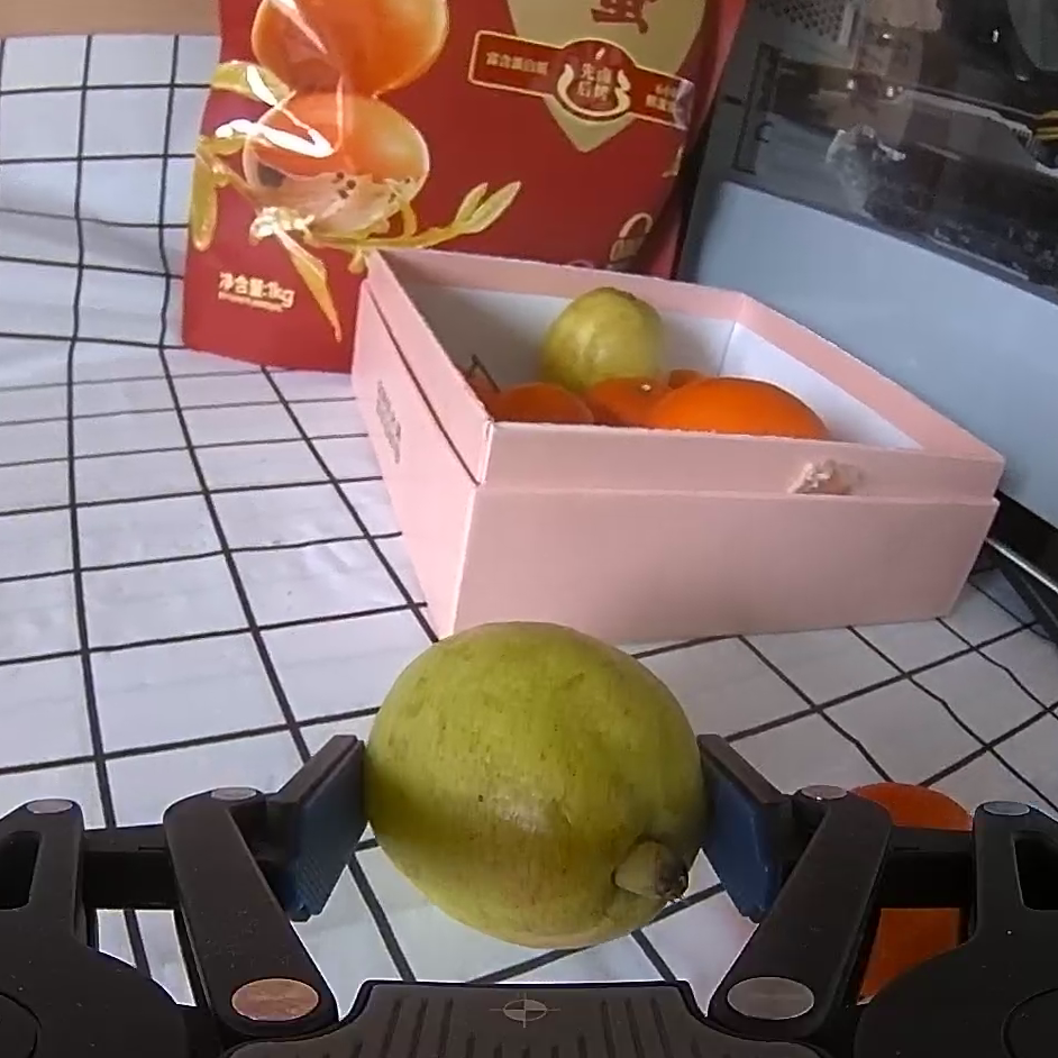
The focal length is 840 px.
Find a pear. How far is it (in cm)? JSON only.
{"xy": [534, 786], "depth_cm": 11.0}
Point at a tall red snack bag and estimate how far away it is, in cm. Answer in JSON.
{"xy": [477, 21], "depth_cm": 32.0}
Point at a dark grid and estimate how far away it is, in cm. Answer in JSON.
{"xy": [54, 381], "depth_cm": 33.7}
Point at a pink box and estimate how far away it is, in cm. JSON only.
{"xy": [609, 534], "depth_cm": 22.0}
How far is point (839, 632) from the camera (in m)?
0.274
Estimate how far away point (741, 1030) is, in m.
0.058
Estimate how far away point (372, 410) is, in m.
0.325
